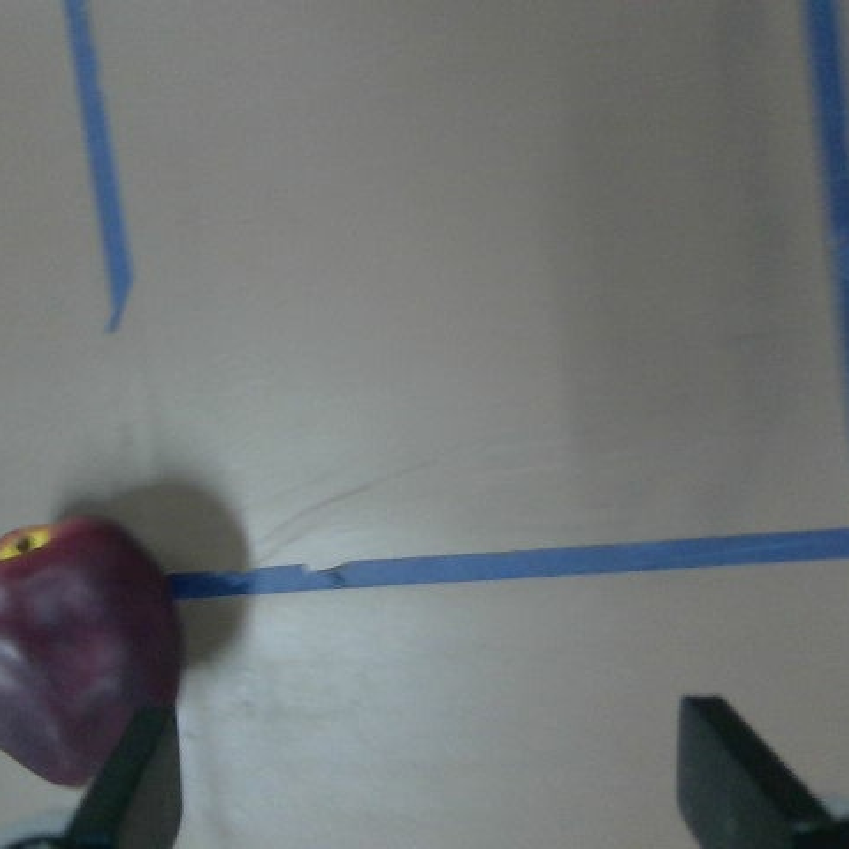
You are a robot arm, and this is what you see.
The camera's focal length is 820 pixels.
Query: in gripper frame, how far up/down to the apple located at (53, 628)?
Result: 2.1 cm down
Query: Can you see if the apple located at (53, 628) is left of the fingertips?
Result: yes
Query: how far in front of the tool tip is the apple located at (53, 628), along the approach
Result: about 10.7 cm
